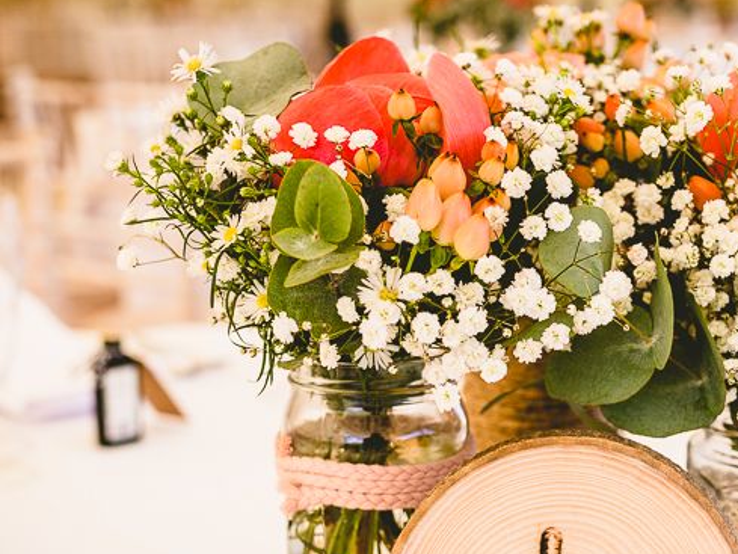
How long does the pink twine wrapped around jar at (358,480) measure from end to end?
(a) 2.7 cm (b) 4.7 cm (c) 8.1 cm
c
